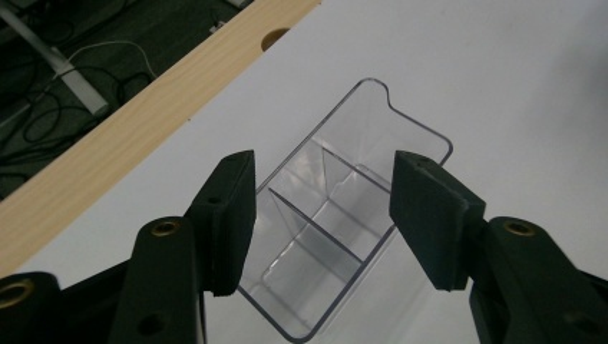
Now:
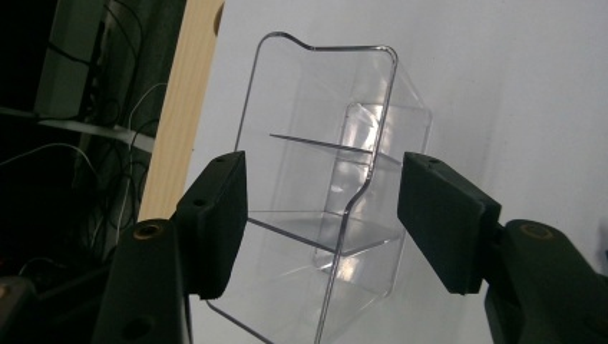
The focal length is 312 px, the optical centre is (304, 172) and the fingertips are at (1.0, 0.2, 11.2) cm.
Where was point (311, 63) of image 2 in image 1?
[374, 119]
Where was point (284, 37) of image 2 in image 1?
[383, 87]
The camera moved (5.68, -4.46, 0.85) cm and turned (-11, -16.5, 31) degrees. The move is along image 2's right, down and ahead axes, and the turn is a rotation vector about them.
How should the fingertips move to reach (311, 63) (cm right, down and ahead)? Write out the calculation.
Match in image 1: (374, 119)
Lens distortion: small
With the camera's turn undone = (374, 119) rotated by (11, 16.5, -31) degrees = (418, -12)
Disparity in x = 418 - 311 = 107 px
Pixels from centre = 418 - 304 = 114 px
Depth = (focal length × move right - pixels from centre × move ahead) / disparity = (312 × 5.68 - 114 × 0.85) / 107 = (1772.16 - 96.9) / 107 = 1675.26 / 107 = 15.7 cm
Right of the camera = (x - centre x) × depth / focal length = (311 - 304) × 15.7 / 312 = 0.4 cm
Down from the camera = (y - centre y) × depth / focal length = (63 - 172) × 15.7 / 312 = -5.5 cm
Offset = (right, down, depth) - fingertips = (0.4, -5.5, 15.7) - (1.0, 0.2, 11.2) = (-0.6, -5.7, 4.5) cm
Is that point where the fingertips would close? no
